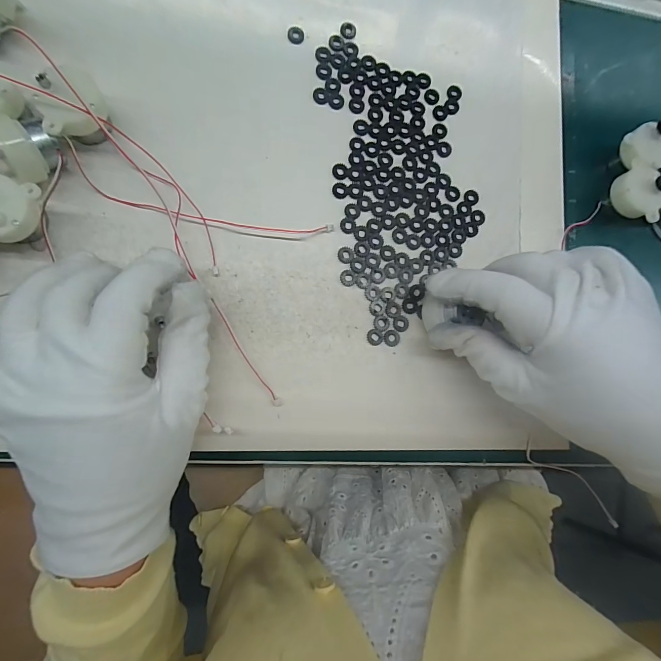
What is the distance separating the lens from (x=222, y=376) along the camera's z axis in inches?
8.11

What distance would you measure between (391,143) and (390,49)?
6.7 centimetres

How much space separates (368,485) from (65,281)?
0.280 m

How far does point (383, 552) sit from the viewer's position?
0.795 ft

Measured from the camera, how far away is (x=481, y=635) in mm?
177

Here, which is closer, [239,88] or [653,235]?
[239,88]

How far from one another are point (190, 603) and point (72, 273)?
1.318ft

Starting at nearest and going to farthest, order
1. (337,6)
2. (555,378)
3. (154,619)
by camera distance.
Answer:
(555,378) → (154,619) → (337,6)

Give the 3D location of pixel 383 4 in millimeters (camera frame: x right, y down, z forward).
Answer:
(37, -226, 244)

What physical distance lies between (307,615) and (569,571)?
3.781 ft

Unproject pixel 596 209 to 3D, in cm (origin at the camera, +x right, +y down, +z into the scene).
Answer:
(19.3, -8.8, 25.5)

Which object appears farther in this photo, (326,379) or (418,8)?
(418,8)

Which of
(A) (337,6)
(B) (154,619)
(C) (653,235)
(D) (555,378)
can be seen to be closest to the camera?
(D) (555,378)

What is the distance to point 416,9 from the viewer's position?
248mm

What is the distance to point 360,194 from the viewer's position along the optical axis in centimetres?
23.2

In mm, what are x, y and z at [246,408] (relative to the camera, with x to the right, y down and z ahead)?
(-50, 46, 207)

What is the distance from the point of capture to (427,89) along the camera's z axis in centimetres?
24.5

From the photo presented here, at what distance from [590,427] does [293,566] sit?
20.1 cm

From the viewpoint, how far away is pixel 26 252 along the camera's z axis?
200 mm

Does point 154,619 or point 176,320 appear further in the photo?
point 154,619

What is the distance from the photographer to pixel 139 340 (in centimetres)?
16.0

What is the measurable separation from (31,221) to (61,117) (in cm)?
5.7

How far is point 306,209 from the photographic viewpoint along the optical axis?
0.744 feet
